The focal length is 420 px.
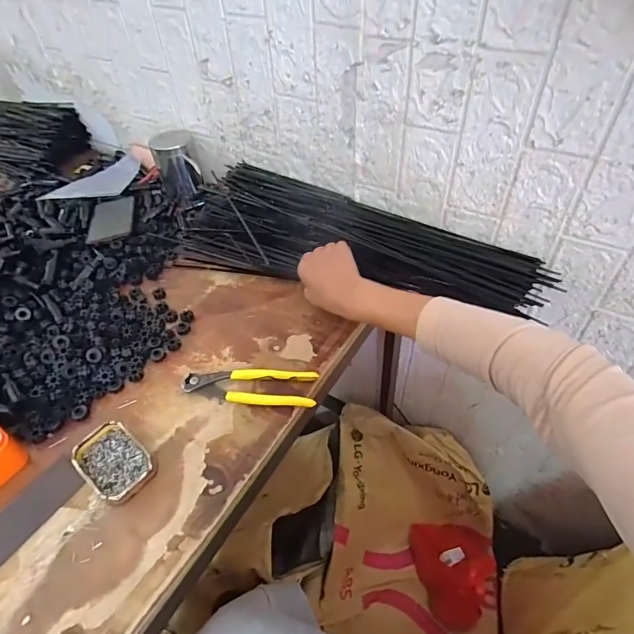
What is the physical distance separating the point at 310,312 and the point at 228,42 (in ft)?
1.37

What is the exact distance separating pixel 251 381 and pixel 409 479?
66.3 centimetres

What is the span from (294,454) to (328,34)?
846 millimetres

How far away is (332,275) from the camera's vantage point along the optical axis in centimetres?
53.7

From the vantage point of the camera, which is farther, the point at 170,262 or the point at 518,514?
the point at 518,514

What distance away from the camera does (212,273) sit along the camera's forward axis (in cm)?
67.2

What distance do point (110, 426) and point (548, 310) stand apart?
0.61m

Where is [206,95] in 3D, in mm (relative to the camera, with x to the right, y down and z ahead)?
(-187, -373, 706)

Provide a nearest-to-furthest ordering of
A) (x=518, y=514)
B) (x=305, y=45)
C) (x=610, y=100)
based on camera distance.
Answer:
1. (x=610, y=100)
2. (x=305, y=45)
3. (x=518, y=514)

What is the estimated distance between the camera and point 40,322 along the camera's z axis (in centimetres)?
58.6

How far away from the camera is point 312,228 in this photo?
0.65 metres

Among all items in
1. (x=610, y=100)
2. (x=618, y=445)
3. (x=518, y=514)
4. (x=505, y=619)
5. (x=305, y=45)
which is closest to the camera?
(x=618, y=445)

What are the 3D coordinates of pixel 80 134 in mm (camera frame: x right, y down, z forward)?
(-544, -419, 963)

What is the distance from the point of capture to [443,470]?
36.23 inches

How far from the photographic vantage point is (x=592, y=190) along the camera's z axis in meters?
0.48

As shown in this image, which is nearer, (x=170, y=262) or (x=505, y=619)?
(x=170, y=262)

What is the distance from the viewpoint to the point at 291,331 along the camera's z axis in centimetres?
58.3

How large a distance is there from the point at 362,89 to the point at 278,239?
24.2 centimetres

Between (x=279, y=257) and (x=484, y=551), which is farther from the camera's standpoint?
(x=484, y=551)

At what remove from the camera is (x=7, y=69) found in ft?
3.19

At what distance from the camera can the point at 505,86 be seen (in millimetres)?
465

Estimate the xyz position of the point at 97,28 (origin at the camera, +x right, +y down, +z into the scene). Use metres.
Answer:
(-0.383, -0.503, 0.731)

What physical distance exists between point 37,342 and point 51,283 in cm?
11.7
